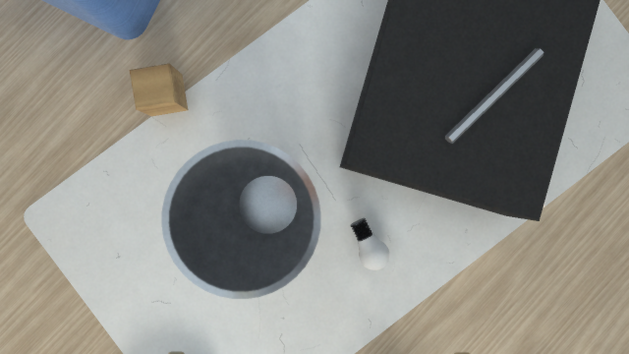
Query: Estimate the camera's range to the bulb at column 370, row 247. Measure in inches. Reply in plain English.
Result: Looks like 9.5 in.
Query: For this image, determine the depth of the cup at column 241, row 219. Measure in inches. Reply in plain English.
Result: Maybe 9.8 in.
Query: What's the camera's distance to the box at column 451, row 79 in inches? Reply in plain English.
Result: Roughly 8.8 in.
